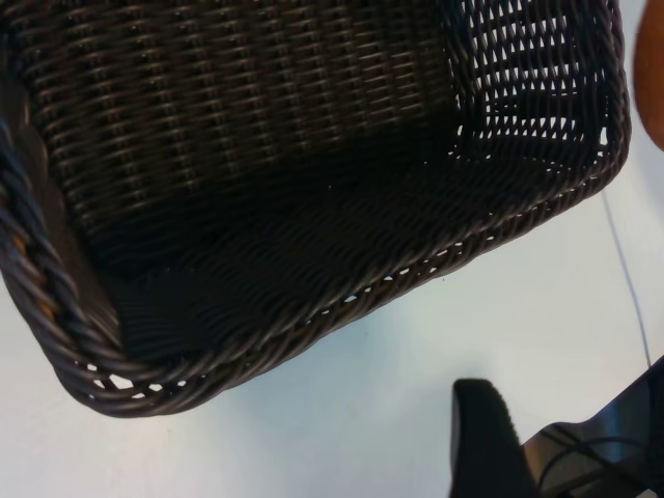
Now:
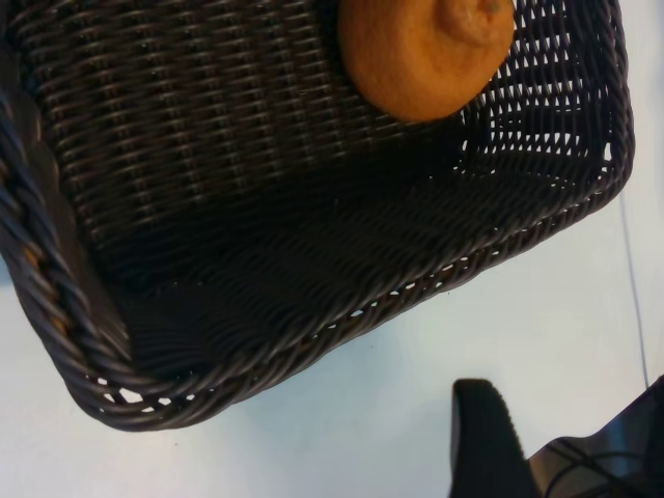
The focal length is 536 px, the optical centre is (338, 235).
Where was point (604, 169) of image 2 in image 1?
[600, 154]
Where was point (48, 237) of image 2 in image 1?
[34, 221]
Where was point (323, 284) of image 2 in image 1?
[316, 270]
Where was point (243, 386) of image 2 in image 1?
[235, 372]
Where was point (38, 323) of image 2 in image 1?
[26, 308]
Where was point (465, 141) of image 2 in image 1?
[460, 126]
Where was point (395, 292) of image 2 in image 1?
[389, 277]
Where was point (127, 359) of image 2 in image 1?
[117, 345]
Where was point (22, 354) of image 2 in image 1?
[12, 341]
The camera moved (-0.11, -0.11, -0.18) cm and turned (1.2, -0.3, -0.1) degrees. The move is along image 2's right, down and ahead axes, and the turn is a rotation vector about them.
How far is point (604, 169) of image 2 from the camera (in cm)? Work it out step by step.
Match in image 1: (600, 154)
Lens distortion: small
With the camera's turn undone = (600, 154) rotated by (-1.2, 0.3, 0.1) degrees = (603, 166)
Shift in y = 166 - 169 = -3 px, too small to triangulate
Depth by eye: about 22.3 cm
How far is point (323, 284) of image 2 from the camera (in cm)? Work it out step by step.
Match in image 1: (316, 270)
Lens distortion: small
With the camera's turn undone = (316, 270) rotated by (-1.2, 0.3, 0.1) degrees = (319, 281)
Shift in x = 319 - 323 = -4 px, too small to triangulate
Depth by eye: about 17.5 cm
